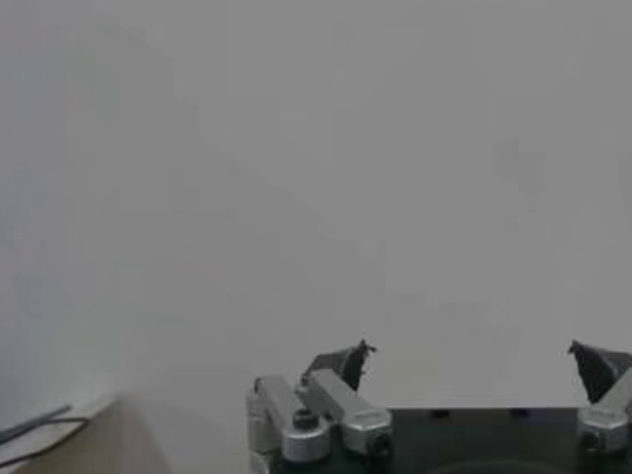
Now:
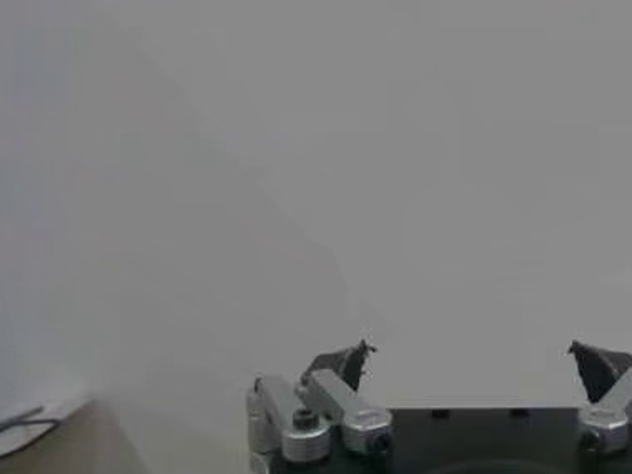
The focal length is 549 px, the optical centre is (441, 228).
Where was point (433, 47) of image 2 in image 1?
[459, 44]
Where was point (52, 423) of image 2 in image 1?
[81, 421]
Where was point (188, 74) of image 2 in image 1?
[214, 73]
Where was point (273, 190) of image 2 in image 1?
[298, 189]
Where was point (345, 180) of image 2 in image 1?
[370, 179]
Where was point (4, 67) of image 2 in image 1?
[32, 68]
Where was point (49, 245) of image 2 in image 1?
[75, 245]
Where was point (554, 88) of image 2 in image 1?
[581, 85]
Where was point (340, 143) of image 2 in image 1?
[365, 142]
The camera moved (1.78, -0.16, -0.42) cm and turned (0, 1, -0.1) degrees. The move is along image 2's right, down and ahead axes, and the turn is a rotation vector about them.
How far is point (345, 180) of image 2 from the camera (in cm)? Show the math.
In image 1: (370, 179)
Lens distortion: small
With the camera's turn undone = (370, 179) rotated by (0, -1, 0.1) degrees = (360, 179)
Disparity in x = 360 - 345 = 15 px
Pixels from centre = 360 - 441 = -81 px
Depth = (focal length * move right - pixels from centre * move ahead) / disparity = (549 * 1.78 - (-81) * (-0.42)) / 15 = (977.22 - 34.02) / 15 = 943.2 / 15 = 62.9 cm
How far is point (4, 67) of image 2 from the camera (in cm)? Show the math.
In image 1: (32, 68)
Lens distortion: too large to triangulate
Estimated depth ~ 60.8 cm
